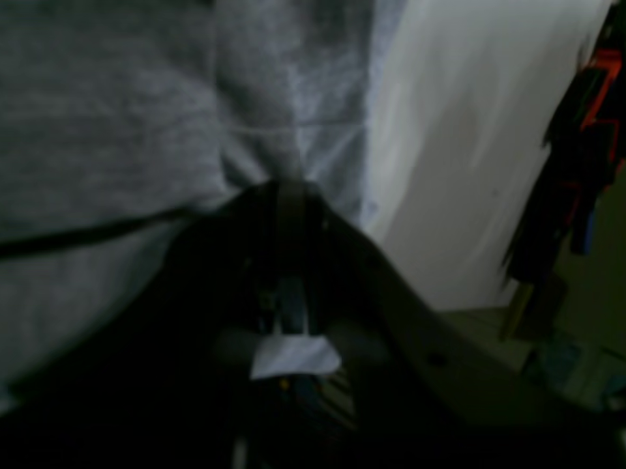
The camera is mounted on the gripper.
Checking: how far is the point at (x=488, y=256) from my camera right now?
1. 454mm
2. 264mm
1
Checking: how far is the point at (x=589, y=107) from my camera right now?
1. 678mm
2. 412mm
2
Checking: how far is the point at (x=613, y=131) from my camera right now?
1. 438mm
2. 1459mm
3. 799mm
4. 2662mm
1
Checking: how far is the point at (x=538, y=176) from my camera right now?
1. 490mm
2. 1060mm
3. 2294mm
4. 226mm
1
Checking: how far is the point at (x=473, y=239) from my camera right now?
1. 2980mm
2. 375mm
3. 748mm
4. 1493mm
2
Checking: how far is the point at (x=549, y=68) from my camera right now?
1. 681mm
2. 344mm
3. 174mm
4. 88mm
2
